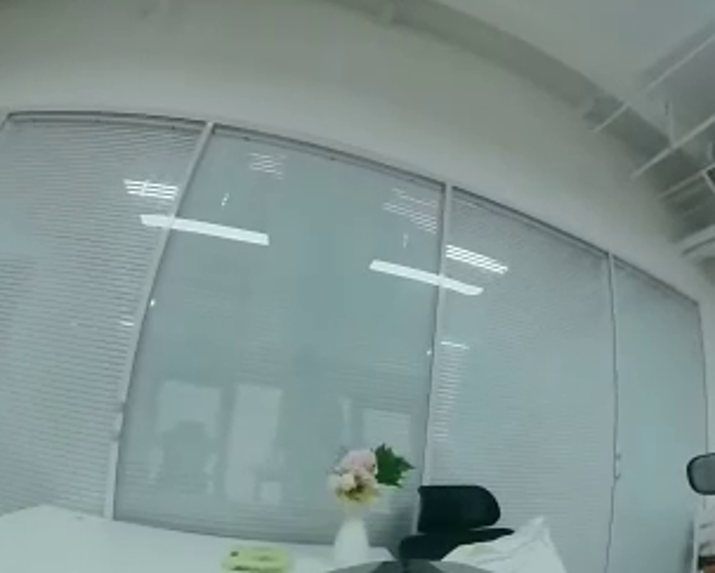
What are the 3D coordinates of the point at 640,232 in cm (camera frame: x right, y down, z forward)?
(189.4, -48.5, 205.6)

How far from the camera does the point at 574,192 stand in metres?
1.973

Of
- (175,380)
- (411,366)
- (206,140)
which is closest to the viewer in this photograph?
(175,380)

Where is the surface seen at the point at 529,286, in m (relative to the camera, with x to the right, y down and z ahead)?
(0.811, -0.029, 1.596)

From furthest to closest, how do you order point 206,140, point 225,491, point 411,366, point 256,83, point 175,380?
point 256,83
point 206,140
point 411,366
point 175,380
point 225,491

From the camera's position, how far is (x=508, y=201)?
174.3 cm

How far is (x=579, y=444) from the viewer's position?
4.395 feet

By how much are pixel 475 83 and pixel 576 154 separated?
79.3cm

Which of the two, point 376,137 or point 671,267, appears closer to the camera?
point 376,137

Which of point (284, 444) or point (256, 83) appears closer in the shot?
point (284, 444)

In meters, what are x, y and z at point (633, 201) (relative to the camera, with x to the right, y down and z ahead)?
(1.911, -0.723, 2.164)

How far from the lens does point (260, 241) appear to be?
136.7 cm

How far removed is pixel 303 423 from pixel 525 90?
246.8 cm

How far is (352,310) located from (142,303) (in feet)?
2.432

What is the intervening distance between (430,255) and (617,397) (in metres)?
1.233

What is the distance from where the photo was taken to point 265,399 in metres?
1.143

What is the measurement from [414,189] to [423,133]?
38.2 centimetres

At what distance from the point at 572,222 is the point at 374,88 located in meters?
1.289

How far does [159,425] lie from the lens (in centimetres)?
103.8

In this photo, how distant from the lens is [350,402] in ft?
3.936

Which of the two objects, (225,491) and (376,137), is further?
(376,137)

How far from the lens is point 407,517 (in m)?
1.068

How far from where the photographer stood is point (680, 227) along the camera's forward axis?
7.507 feet
